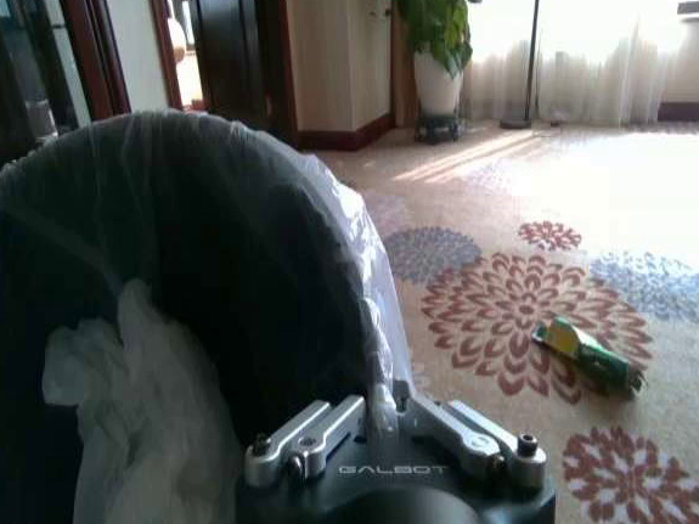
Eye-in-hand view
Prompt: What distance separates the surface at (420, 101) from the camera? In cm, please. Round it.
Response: 262 centimetres

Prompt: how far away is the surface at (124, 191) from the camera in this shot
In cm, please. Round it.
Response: 20 centimetres

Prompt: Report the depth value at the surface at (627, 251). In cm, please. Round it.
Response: 129 centimetres

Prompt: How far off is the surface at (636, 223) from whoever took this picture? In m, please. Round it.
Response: 1.44 metres

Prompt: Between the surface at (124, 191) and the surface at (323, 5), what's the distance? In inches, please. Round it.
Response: 99 inches

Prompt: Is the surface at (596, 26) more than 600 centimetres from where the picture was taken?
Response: No

